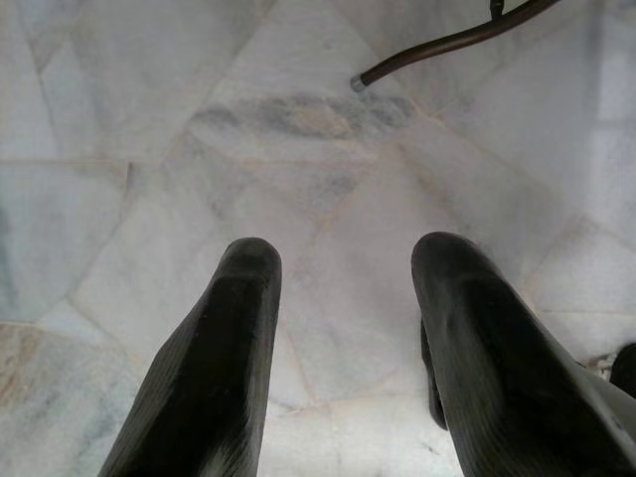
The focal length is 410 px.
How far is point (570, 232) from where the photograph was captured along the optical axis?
61.3 centimetres

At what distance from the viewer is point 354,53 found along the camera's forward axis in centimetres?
68.1

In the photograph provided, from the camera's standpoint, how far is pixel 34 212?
77.0 centimetres

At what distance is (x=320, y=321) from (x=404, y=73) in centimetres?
42.9

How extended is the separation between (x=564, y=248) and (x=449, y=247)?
621 mm

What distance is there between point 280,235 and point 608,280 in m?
0.51

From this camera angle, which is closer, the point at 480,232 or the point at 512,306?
the point at 512,306

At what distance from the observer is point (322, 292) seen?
65.3 cm

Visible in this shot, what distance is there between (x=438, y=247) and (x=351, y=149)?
0.59 m

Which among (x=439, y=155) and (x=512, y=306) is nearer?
(x=512, y=306)

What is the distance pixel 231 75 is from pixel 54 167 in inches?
15.46

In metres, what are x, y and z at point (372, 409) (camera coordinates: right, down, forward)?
(0.081, 0.269, 0.626)

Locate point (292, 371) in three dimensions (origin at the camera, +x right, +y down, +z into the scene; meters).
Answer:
(-0.044, 0.215, 0.648)

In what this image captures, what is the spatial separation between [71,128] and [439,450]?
2.873ft

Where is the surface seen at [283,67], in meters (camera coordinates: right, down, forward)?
(-0.063, -0.294, 0.700)

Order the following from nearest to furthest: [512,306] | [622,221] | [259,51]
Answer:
[512,306]
[622,221]
[259,51]

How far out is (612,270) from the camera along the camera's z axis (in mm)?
600

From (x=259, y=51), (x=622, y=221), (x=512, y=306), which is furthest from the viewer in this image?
(x=259, y=51)

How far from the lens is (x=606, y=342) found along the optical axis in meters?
0.59

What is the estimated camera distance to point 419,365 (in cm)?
62.3

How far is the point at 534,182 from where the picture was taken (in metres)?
0.63

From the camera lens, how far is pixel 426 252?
3.90 inches
